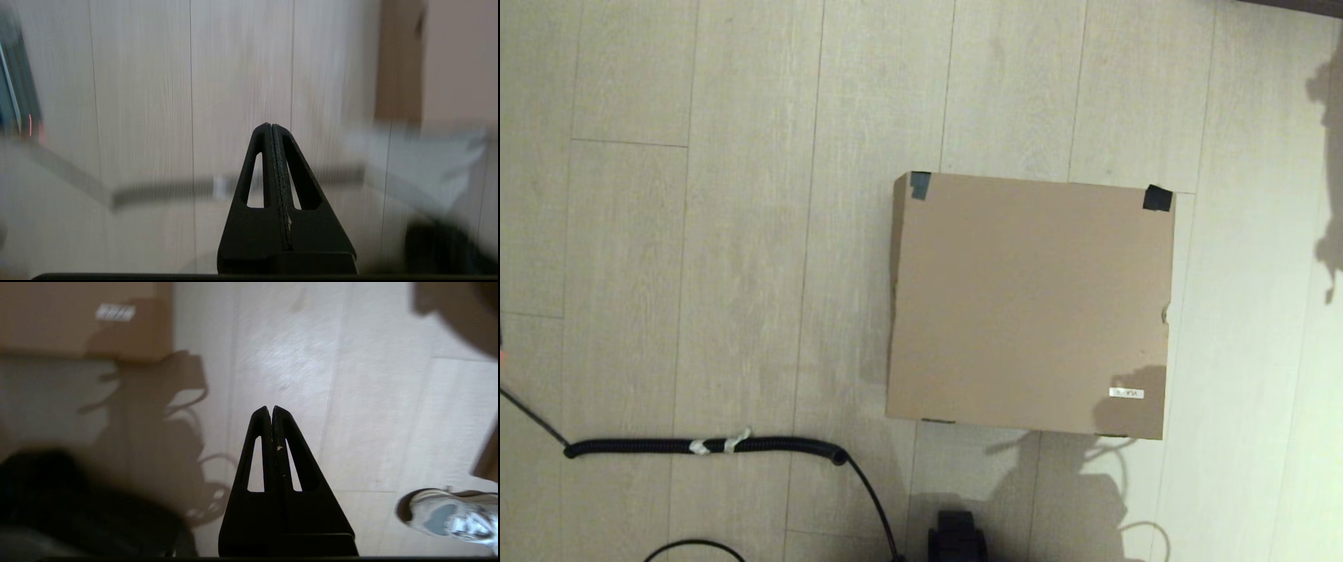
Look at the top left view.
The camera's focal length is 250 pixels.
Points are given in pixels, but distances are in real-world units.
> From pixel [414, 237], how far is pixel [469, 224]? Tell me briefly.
Estimated: 11.4cm.
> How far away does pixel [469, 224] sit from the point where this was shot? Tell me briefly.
It's 49.4cm away.
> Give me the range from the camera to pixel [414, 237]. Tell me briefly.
Somewhere near 48.9cm.
